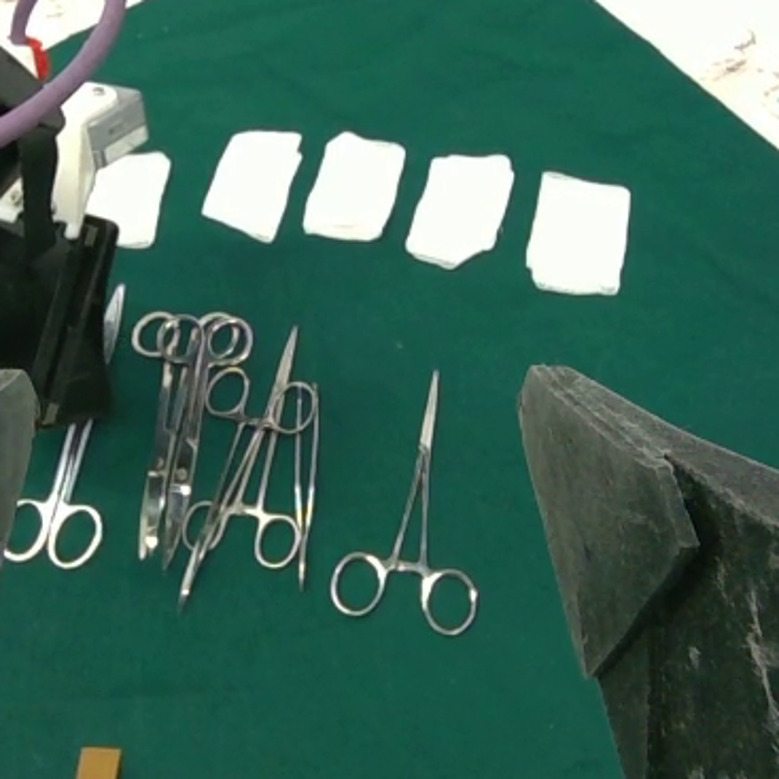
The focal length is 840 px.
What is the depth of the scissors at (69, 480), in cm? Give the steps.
Physical span ≈ 7.2 cm
Edge pixels: (49, 559), (85, 422)
Apparent span = √((85 - 49)² + (559 - 422)²) = 142 px
Distance = focal length × physical span / apparent span = 840 × 7.2 / 142 = 42.6 cm
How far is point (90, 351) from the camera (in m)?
0.41
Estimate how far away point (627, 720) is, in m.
0.10
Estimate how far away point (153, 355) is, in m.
0.46
